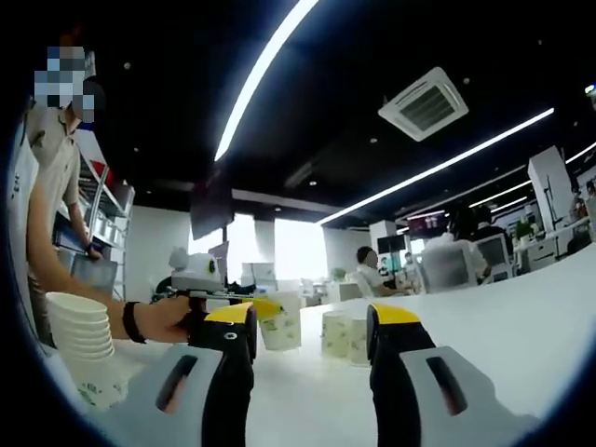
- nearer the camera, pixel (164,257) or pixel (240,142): pixel (240,142)
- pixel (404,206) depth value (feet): 18
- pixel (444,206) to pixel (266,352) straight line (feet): 21
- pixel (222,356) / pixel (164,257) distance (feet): 17
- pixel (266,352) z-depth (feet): 1
